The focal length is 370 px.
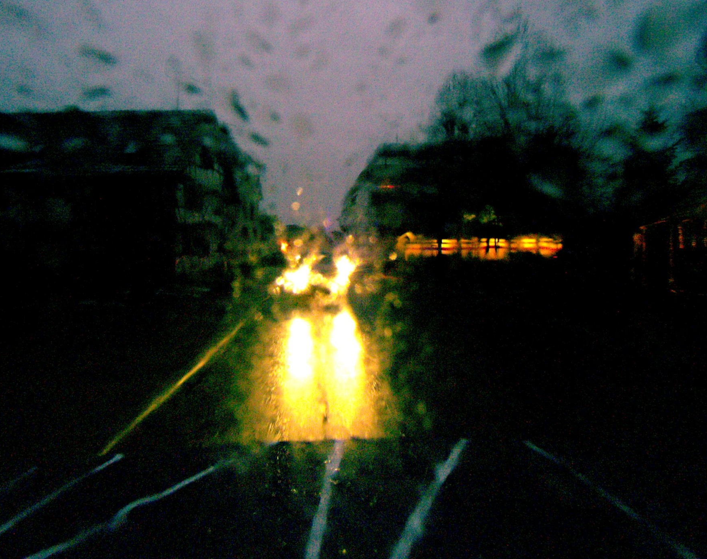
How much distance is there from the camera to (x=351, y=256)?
218 feet

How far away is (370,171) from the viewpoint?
130ft

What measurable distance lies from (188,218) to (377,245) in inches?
1026

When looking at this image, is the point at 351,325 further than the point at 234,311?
No

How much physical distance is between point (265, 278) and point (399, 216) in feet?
69.3

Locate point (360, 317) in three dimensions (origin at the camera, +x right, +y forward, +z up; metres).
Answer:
(0.15, 9.55, -0.97)

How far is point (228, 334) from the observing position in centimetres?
759

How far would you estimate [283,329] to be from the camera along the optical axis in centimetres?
814

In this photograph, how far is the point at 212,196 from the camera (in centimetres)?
1988

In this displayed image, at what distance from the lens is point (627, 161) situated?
47.3 feet

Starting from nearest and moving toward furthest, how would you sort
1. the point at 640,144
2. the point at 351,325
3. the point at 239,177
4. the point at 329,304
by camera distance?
the point at 351,325 < the point at 329,304 < the point at 640,144 < the point at 239,177

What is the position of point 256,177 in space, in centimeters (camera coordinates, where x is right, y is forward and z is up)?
(-812, 2971, 847)

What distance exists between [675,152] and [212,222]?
71.2 feet

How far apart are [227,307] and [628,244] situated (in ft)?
57.0

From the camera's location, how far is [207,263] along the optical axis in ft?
63.4

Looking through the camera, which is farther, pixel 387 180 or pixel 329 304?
pixel 387 180

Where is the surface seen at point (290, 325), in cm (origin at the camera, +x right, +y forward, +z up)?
(-149, 859, -107)

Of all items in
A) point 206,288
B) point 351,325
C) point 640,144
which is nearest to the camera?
point 351,325

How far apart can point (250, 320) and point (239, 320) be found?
1.05ft

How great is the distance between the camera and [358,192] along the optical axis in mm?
48944

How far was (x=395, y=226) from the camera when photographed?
133 feet

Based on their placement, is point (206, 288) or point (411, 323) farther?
point (206, 288)

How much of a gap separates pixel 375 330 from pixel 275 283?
1297 cm
